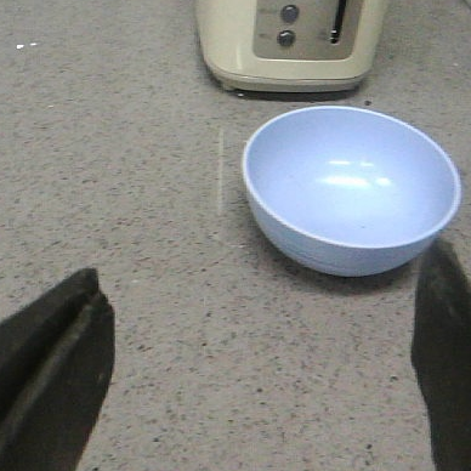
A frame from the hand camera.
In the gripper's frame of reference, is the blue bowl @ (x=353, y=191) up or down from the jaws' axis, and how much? 0.076 metres down.
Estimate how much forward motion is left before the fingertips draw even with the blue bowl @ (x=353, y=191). 0.287 metres.
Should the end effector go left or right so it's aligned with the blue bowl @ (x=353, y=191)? Right.
